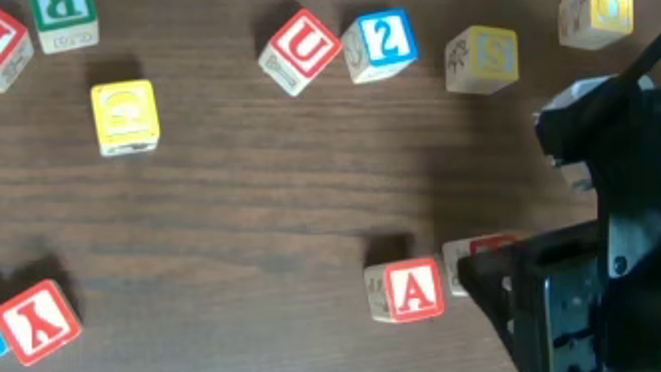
Distance of the spot at pixel column 283, row 28 relative to the spot at pixel column 154, row 126 in metres? 0.088 metres
Depth order question: does the spot at pixel column 564, row 10 come after the spot at pixel column 4, row 299 going away from the camera? True or false? true
Tell me the distance from the camera to the spot at pixel column 170, row 146. Measure in metres. 0.347 metres
closer to camera: the spot at pixel column 154, row 126 or the spot at pixel column 227, row 68? the spot at pixel column 154, row 126
